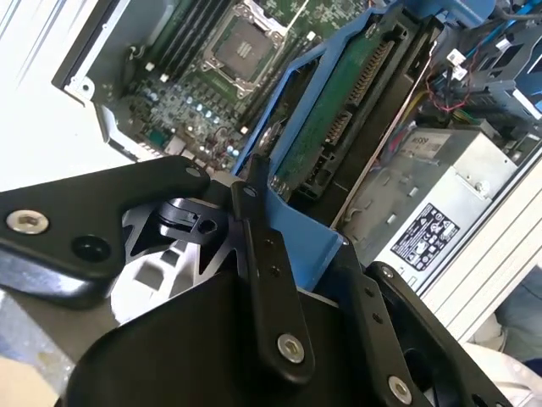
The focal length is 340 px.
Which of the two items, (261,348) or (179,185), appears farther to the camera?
(179,185)

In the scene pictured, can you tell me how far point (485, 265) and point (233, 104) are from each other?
0.36 meters

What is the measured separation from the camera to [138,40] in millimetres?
387

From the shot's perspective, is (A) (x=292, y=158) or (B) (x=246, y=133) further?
(B) (x=246, y=133)

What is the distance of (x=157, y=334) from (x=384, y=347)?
51 millimetres

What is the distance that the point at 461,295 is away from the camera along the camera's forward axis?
38.1 cm

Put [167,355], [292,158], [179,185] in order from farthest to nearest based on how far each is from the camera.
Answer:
[292,158], [179,185], [167,355]

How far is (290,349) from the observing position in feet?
0.22

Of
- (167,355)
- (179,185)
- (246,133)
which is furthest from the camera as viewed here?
(246,133)

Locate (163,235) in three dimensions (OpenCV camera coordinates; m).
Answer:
(-0.035, 0.011, 0.111)

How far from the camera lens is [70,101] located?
0.28 meters

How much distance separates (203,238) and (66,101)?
9.64 inches

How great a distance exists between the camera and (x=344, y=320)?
3.60 inches

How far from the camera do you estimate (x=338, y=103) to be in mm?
154

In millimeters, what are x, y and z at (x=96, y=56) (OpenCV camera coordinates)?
(-149, -125, 285)

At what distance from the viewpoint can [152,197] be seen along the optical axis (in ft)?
0.31

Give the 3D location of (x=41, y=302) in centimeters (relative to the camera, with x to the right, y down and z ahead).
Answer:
(-4.3, 1.9, 6.3)

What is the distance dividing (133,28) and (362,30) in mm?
281

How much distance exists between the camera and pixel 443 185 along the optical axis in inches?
13.66

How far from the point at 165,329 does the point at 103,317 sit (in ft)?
0.04

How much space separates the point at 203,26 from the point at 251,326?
1.423ft

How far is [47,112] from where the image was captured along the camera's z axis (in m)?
0.28

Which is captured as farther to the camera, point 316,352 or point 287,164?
point 287,164
